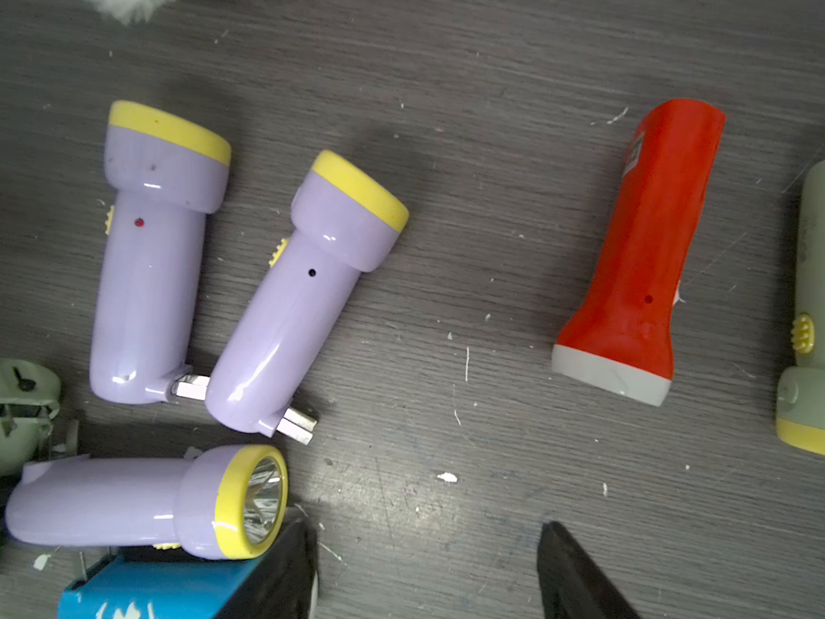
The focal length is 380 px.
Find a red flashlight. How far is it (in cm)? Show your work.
Location: (611, 350)
Edge pixels: (603, 388), (705, 103)
Apparent size = sqrt((705 - 603)^2 + (388 - 103)^2) = 303 px
True size ≈ 11.5 cm
Depth = focal length * true size / apparent size = 380 * 11.5 / 303 = 14.4 cm
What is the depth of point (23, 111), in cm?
20.3
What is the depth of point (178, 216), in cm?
16.3
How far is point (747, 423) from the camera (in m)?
0.191
